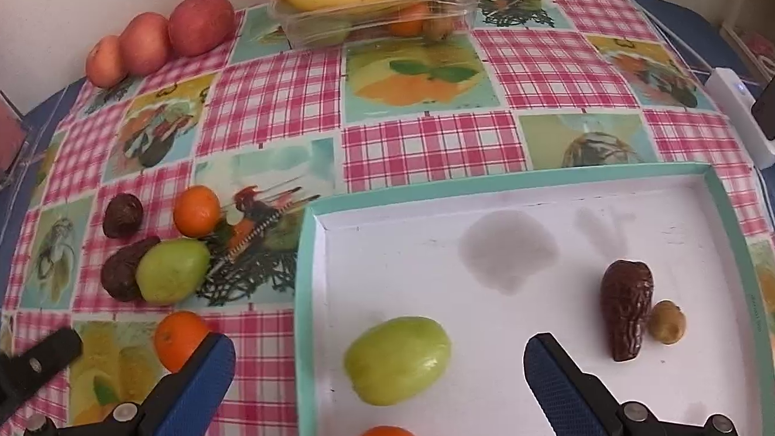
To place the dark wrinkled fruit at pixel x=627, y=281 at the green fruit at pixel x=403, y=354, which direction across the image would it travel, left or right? Left.
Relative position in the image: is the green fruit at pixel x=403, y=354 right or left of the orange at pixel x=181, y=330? Right.
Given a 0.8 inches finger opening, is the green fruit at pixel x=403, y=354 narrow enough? No.
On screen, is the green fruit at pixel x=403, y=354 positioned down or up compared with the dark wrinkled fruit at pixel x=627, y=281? Down.
